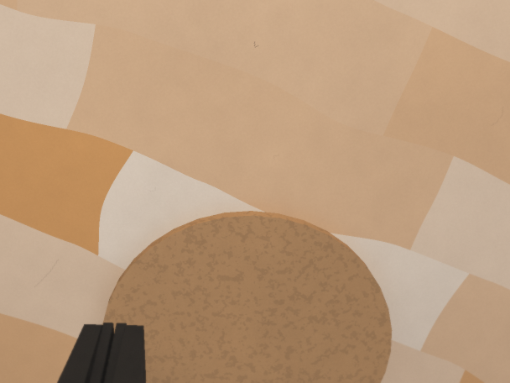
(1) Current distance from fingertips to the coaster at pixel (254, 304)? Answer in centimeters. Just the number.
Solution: 7.2
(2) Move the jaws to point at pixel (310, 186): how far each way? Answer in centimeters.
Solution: right 5.5 and up 1.2
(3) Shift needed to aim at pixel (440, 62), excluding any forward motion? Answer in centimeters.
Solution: right 9.1 and up 5.1
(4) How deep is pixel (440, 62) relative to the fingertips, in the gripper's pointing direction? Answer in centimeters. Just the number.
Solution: 6.8
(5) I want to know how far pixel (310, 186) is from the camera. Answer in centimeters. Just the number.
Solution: 17.7
